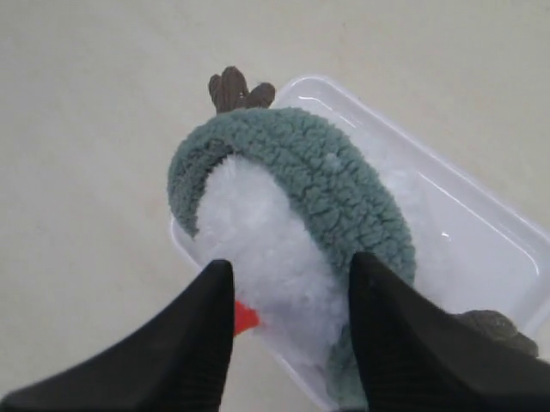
farther from camera (the point at (229, 183) vs the point at (538, 369)):
The point at (229, 183)
estimated depth of the point at (202, 384):
0.082 m
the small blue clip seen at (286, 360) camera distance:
No small blue clip in this image
can see the green scarf:
True
